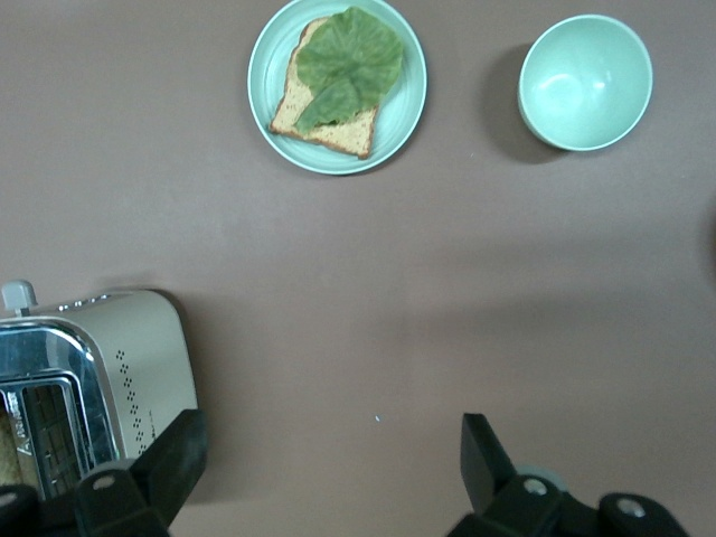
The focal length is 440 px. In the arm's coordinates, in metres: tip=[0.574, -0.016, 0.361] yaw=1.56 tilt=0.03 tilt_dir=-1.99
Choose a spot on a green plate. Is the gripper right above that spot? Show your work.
Green plate: at (401, 109)
Where the gripper would land: (362, 301)
Offset right in the image ≈ 0.049 m
Offset up in the image ≈ 0.225 m
Image right, in the arm's axes = (cos(yaw), sin(yaw)) = (cos(1.56), sin(1.56)) = (0.011, 1.000)
Image up, in the arm's axes = (-sin(yaw), cos(yaw)) = (-1.000, 0.011)
Move = offset right × image right + offset up × image up = 0.049 × (0.011, 1.000) + 0.225 × (-1.000, 0.011) = (-0.224, 0.051) m
Goal = tip + move = (0.574, -0.016) + (-0.224, 0.051) = (0.350, 0.035) m
Distance to move = √((-0.224)² + 0.051²) = 0.230 m
Lined up (within 0.02 m)? 0.230 ≥ 0.02, so no
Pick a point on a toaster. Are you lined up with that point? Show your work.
Toaster: at (95, 369)
Where the gripper would land: (362, 301)
Offset right in the image ≈ -0.222 m
Offset up in the image ≈ -0.030 m
Image right, in the arm's axes = (cos(yaw), sin(yaw)) = (cos(1.56), sin(1.56)) = (0.011, 1.000)
Image up, in the arm's axes = (-sin(yaw), cos(yaw)) = (-1.000, 0.011)
Move = offset right × image right + offset up × image up = -0.222 × (0.011, 1.000) + (-0.030) × (-1.000, 0.011) = (0.028, -0.222) m
Goal = tip + move = (0.574, -0.016) + (0.028, -0.222) = (0.602, -0.238) m
Distance to move = √(0.028² + (-0.222)²) = 0.224 m
Lined up (within 0.02 m)? 0.224 ≥ 0.02, so no
